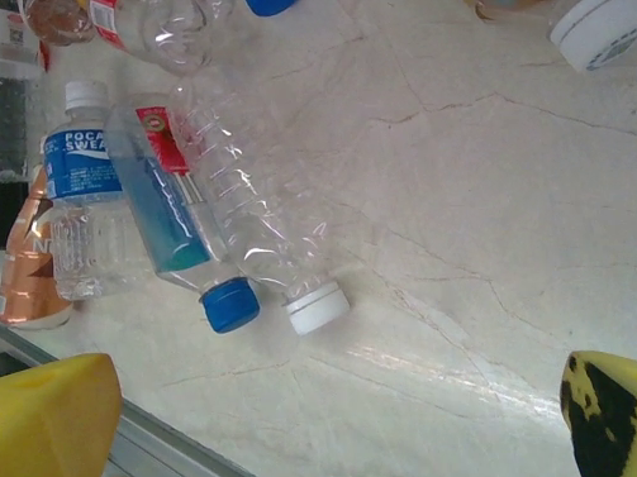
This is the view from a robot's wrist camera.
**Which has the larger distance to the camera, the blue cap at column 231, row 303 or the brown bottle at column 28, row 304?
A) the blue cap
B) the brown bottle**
B) the brown bottle

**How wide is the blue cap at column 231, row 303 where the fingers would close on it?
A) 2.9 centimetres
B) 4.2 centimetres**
A) 2.9 centimetres

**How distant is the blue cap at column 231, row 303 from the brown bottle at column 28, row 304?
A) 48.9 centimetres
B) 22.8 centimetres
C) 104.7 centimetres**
B) 22.8 centimetres

